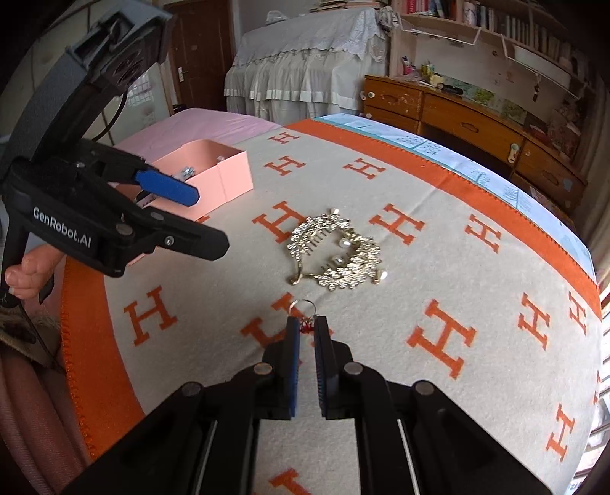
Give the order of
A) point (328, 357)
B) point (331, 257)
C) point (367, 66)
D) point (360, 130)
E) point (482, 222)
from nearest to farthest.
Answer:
point (328, 357) → point (331, 257) → point (482, 222) → point (360, 130) → point (367, 66)

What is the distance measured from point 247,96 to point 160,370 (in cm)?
207.3

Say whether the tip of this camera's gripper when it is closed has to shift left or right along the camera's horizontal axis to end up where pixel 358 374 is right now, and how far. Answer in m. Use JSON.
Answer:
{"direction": "right", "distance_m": 0.018}

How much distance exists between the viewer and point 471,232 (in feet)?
0.666

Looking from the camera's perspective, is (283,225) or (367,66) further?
(367,66)

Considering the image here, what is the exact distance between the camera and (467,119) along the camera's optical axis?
66.2cm

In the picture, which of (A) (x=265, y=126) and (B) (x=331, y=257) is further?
(A) (x=265, y=126)

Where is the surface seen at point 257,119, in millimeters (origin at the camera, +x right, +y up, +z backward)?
(-212, 634, -879)

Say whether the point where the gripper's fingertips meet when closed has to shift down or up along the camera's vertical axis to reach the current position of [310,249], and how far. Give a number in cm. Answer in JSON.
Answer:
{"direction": "up", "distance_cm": 4.7}

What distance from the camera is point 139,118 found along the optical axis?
1606 mm

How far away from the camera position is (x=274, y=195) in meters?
0.248

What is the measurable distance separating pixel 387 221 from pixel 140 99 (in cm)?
269.4

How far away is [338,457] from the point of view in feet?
0.307

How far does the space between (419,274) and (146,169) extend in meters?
0.234

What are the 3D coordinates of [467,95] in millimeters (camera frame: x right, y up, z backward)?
(976, 1009, -866)

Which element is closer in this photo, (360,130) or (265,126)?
(360,130)

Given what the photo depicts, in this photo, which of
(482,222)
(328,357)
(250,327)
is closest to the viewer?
(328,357)

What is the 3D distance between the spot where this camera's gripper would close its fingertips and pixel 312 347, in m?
0.020

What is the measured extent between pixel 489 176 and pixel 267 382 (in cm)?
45.1

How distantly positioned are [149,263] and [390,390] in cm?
22.5

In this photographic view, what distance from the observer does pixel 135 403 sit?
0.108 meters

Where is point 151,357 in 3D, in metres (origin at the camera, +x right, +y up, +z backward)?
(-0.112, -0.069, -0.132)

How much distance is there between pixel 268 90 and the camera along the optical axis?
1.278m

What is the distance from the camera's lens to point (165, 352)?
0.446ft

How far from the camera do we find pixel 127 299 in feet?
0.541

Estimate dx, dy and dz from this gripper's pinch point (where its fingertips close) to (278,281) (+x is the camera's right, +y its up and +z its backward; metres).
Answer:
(-0.021, 0.022, -0.044)

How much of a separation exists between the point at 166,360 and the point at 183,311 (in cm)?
4.1
